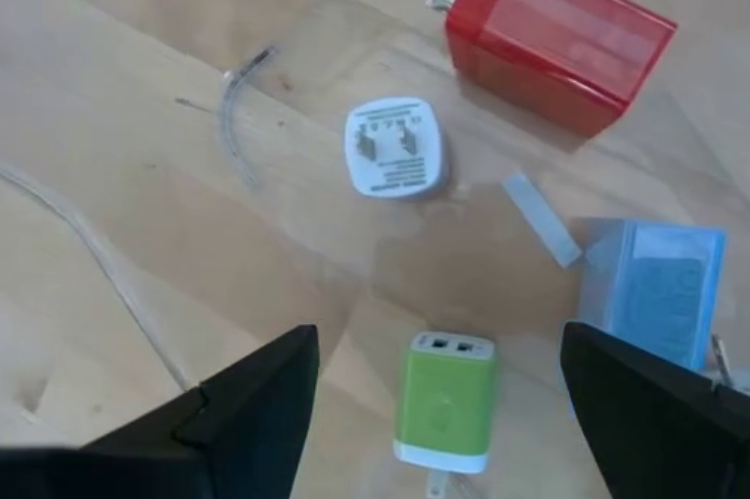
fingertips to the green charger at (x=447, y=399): 54 mm
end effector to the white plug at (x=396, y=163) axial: 54 mm
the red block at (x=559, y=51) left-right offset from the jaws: right: 32 mm
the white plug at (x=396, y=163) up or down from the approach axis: up
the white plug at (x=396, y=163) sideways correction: left: 12 mm
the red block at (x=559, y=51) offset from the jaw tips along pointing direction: 44 mm
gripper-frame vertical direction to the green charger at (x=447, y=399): down
